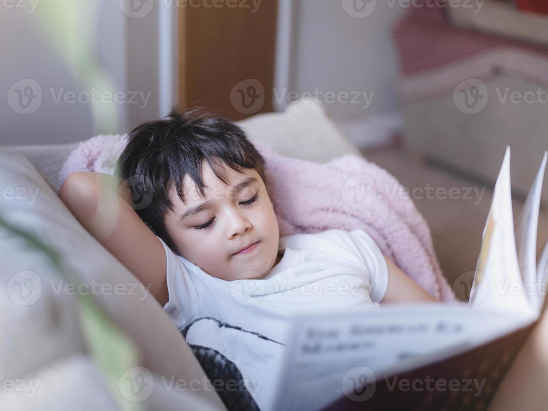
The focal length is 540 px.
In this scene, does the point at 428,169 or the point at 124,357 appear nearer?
the point at 124,357

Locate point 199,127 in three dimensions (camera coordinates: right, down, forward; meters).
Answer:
(-0.12, -0.12, 0.86)

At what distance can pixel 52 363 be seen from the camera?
39cm

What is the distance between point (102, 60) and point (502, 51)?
143 cm

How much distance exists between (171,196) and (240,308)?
0.64 ft

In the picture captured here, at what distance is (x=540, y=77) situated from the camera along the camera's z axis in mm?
1954

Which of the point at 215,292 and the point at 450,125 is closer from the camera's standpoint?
the point at 215,292

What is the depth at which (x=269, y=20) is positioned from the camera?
6.95 feet

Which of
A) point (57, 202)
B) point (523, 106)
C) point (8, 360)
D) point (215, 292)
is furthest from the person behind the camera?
point (523, 106)

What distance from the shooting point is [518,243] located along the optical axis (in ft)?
2.11

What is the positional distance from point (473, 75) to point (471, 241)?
0.75 metres

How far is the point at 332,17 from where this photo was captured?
2.37 metres

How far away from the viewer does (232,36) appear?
6.63 ft

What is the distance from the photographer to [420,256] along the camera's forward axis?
101 centimetres

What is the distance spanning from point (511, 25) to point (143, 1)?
53.8 inches

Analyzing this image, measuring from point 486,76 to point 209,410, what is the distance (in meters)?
1.97

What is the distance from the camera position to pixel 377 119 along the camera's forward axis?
2.77 m

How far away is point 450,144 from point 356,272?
5.25 ft

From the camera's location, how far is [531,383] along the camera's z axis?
0.60m

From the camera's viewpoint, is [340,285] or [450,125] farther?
[450,125]

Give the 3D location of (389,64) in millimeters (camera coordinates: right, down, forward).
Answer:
(580, -710, 2715)

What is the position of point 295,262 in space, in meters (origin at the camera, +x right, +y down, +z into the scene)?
(0.04, 0.09, 0.87)

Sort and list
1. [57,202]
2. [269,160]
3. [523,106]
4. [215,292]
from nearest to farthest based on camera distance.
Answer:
[57,202]
[215,292]
[269,160]
[523,106]
